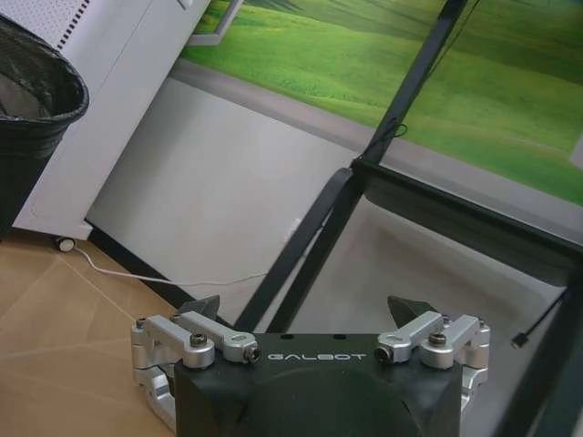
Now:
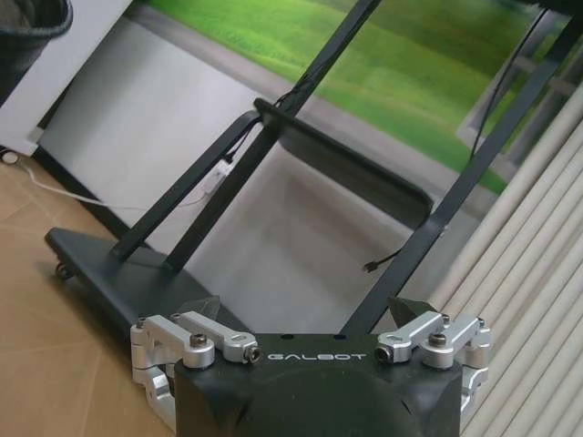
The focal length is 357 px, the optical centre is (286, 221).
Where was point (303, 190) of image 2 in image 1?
[397, 244]
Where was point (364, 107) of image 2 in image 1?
[451, 142]
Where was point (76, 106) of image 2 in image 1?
[120, 173]
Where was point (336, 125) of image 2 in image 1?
[421, 165]
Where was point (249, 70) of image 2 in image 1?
[307, 114]
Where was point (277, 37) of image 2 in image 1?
[333, 75]
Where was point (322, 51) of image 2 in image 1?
[401, 88]
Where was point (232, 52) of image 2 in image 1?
[285, 96]
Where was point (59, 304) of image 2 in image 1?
out of view
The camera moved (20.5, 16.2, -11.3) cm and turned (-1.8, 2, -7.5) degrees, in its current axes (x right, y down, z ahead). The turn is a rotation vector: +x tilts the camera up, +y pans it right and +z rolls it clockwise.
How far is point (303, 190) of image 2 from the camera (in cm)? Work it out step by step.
In image 1: (397, 244)
Lens distortion: small
Without the rotation = (397, 244) rotated by (1.8, -2, 7.5) degrees = (380, 246)
Disparity in x = 380 − 303 = 77 px
Pixels from centre = 380 − 286 = 94 px
Depth = (focal length × move right − pixels from centre × move ahead) ÷ disparity = (357 × 20.5 − 94 × (-11.3)) ÷ 77 = (7318.5 − (-1062.2)) ÷ 77 = 8380.7 ÷ 77 = 108.8 cm
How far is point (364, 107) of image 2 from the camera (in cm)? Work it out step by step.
In image 1: (451, 142)
Lens distortion: small
Without the rotation = (451, 142) rotated by (1.8, -2, 7.5) degrees = (447, 153)
Disparity in x = 447 − 364 = 83 px
Pixels from centre = 447 − 286 = 161 px
Depth = (focal length × move right − pixels from centre × move ahead) ÷ disparity = (357 × 20.5 − 161 × (-11.3)) ÷ 83 = (7318.5 − (-1819.3)) ÷ 83 = 9137.8 ÷ 83 = 110.1 cm
